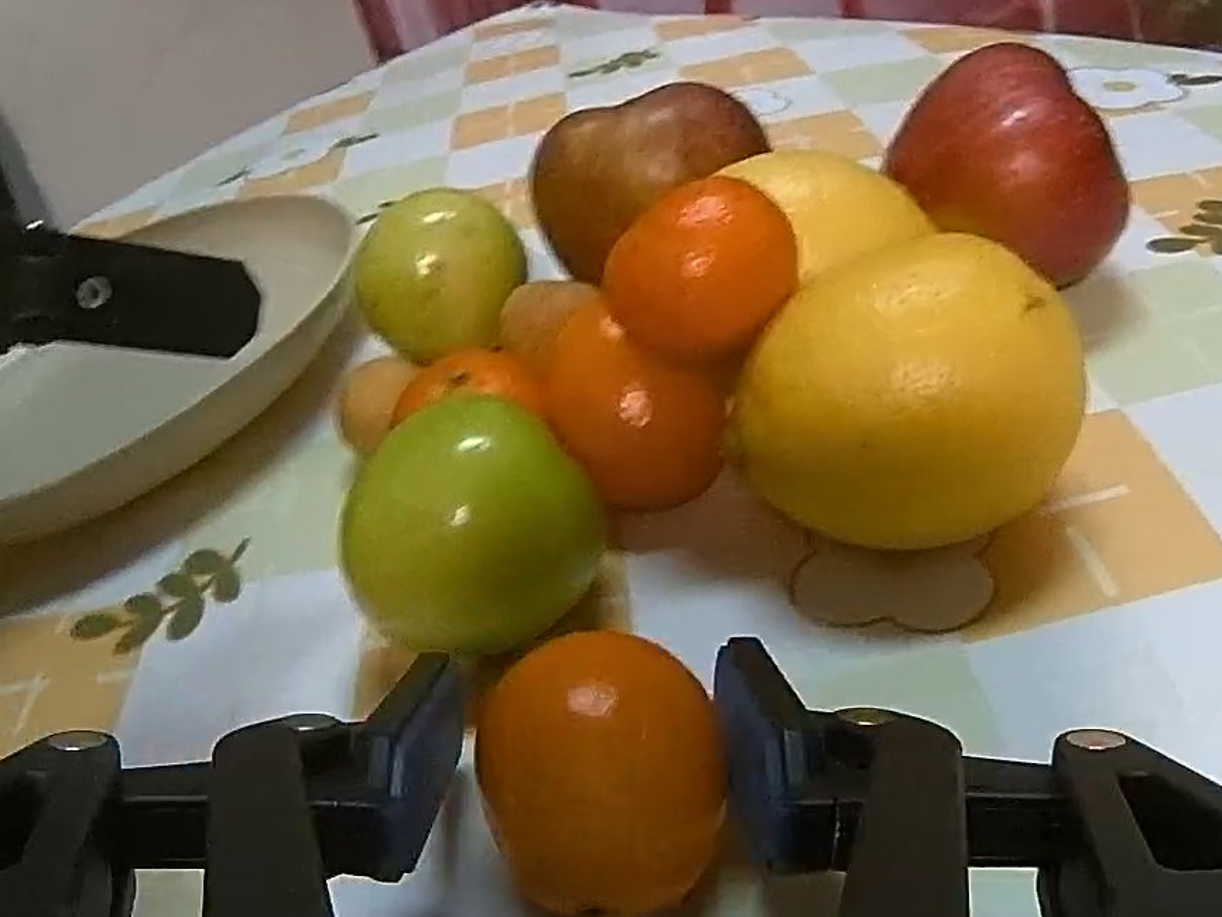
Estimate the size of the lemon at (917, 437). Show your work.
True span ≈ 5.2 cm
Edges: (871, 252), (944, 544)
Apparent span = √((944 − 871)² + (544 − 252)²) = 301 px
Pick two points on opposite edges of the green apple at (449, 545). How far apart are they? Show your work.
True span ≈ 4.5 cm
Edges: (366, 614), (564, 452)
Apparent span = √((564 − 366)² + (614 − 452)²) = 256 px
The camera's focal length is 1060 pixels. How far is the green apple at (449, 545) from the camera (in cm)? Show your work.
Distance = focal length × true span ÷ apparent span = 1060 × 4.5 ÷ 256 = 18.6 cm
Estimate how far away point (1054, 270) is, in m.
0.23
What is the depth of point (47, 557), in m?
0.26
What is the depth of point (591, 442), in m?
0.21
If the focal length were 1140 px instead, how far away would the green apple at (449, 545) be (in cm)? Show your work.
Distance = focal length × true span ÷ apparent span = 1140 × 4.5 ÷ 256 = 20.0 cm
